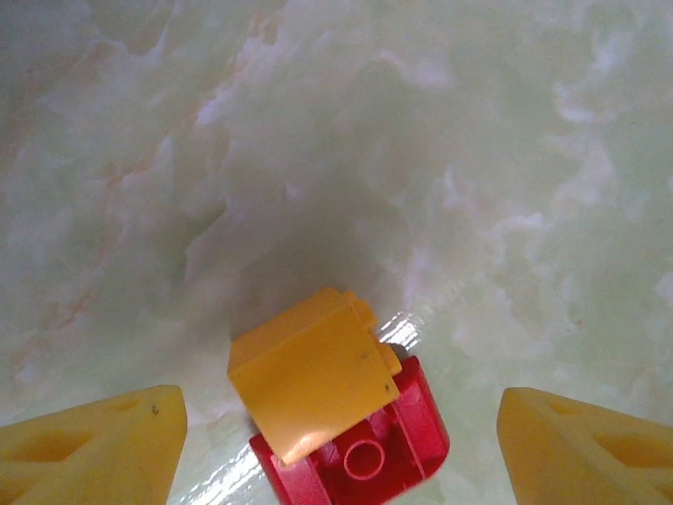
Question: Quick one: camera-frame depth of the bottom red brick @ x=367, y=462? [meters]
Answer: approximately 0.129 meters

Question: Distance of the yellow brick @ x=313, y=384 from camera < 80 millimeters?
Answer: no

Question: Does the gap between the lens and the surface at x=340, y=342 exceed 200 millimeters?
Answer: no

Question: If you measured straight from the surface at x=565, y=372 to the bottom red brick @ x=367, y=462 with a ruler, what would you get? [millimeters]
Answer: approximately 93 millimeters

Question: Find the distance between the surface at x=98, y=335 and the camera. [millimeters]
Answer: approximately 129 millimeters

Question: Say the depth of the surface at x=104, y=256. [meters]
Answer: approximately 0.128 meters

